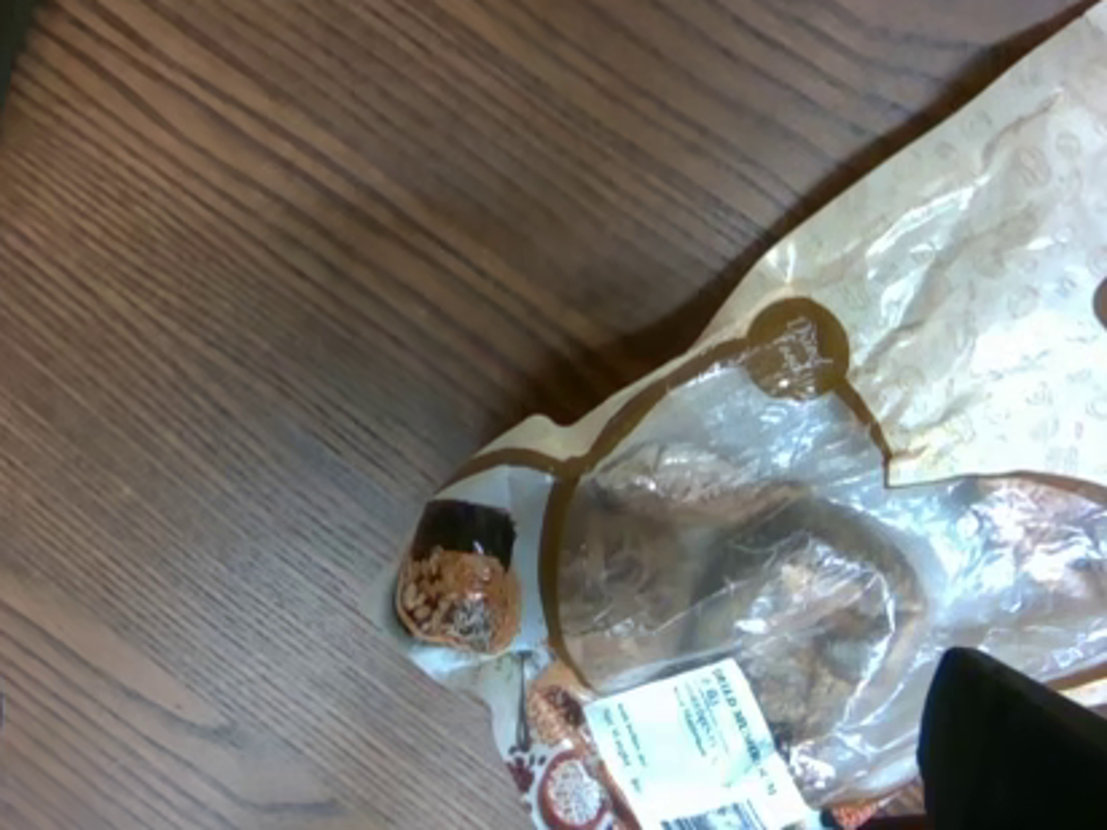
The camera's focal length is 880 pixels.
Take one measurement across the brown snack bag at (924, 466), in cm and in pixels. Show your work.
Real size ≈ 13.2 cm
Edge pixels: (769, 252), (1094, 700)
Apparent size = √((1094 − 769)² + (700 − 252)²) = 553 px
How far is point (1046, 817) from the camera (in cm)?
7.5
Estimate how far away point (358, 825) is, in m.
0.264
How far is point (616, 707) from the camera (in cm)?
21.2
